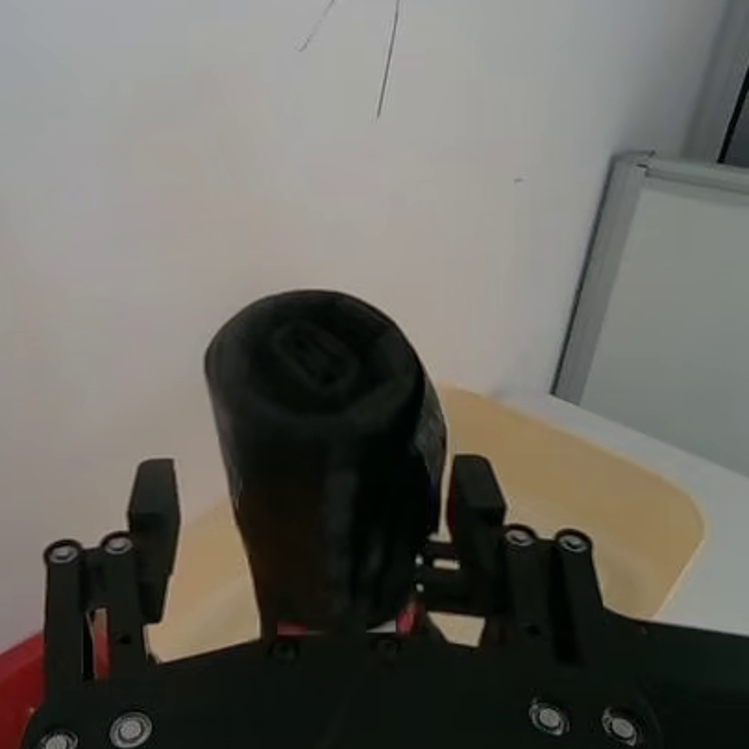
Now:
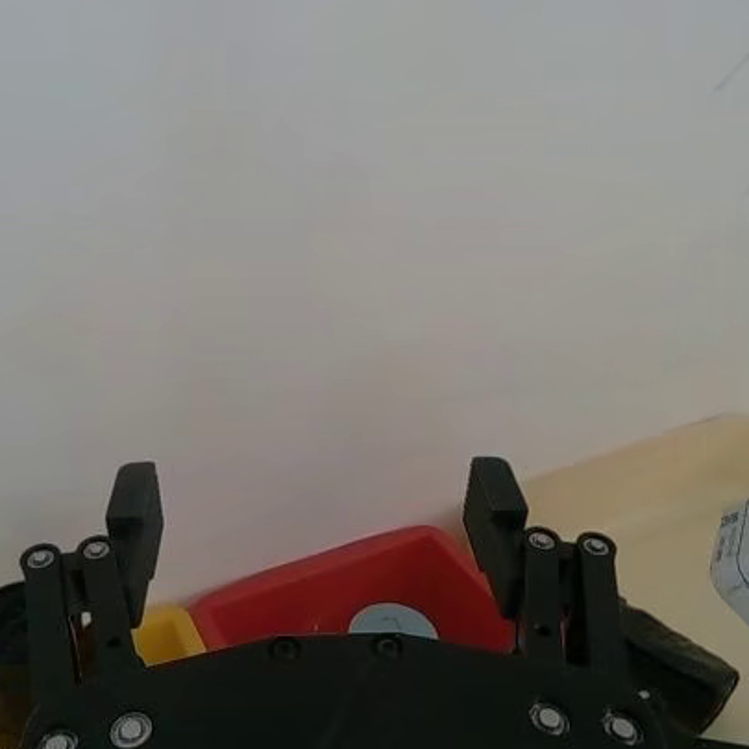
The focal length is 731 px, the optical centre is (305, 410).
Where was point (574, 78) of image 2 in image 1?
[106, 42]
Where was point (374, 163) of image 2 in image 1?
out of view
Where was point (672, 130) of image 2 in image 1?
[260, 101]
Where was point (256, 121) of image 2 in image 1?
out of view
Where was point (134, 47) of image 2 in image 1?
out of view
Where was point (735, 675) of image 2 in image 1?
hidden
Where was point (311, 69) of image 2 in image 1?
out of view
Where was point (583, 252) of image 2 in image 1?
[185, 257]
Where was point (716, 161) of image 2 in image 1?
[323, 134]
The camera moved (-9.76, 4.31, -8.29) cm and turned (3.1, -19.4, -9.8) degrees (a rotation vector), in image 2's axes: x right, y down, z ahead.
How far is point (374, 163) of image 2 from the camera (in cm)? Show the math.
Match in image 1: out of view, so can't triangulate
Depth ≈ 35.9 cm
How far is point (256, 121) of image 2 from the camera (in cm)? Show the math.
Match in image 1: out of view, so can't triangulate
Depth ≈ 32.0 cm
